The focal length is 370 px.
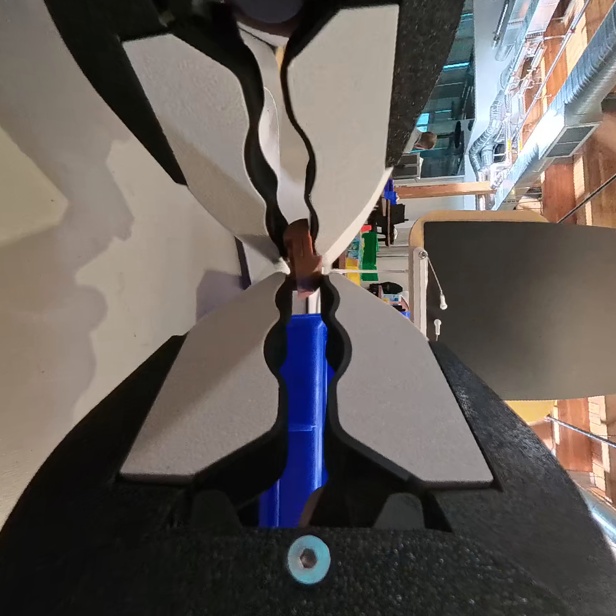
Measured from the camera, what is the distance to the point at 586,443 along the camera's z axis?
4868 mm

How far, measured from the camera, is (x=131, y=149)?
6.86 inches

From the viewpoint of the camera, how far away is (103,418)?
7.3cm

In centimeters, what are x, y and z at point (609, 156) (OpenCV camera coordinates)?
(334.0, -167.0, 407.1)

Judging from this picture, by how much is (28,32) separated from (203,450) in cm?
15.4

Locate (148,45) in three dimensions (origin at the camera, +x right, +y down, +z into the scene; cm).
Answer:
(-3.8, -6.3, 8.7)

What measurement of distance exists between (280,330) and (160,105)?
0.07 m

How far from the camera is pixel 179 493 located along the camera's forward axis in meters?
0.06

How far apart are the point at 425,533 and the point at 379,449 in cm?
1.7

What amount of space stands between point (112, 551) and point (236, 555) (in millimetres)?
19

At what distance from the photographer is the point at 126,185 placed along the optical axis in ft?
0.56

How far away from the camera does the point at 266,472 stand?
7.4 centimetres

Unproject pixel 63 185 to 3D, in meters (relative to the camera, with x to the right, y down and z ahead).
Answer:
(-0.092, -0.046, 0.139)

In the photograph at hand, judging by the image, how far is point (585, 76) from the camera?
3.28 m

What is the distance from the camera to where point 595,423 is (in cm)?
441.8

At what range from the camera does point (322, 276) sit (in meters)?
0.13
